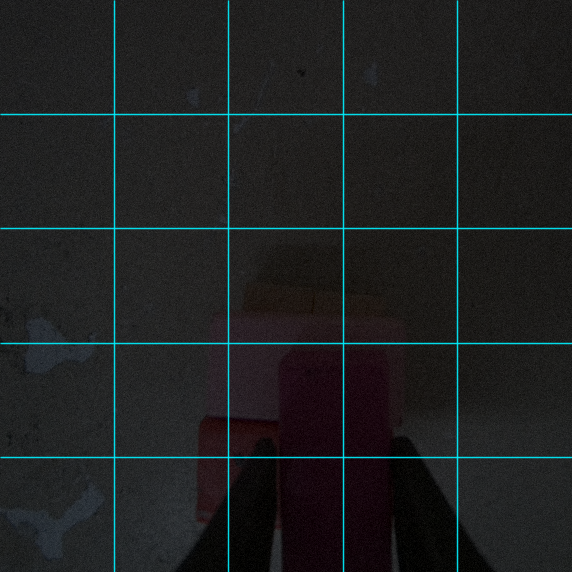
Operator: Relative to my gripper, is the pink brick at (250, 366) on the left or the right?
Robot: Left, judging by the image.
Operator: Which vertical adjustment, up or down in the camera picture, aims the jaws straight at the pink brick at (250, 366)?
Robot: Direction: up.
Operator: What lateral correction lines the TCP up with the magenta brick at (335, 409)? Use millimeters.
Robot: Best guess: 2 mm to the right.
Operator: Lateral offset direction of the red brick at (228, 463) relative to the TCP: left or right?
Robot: Looks like left.
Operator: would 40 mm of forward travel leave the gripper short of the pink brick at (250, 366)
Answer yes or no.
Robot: no
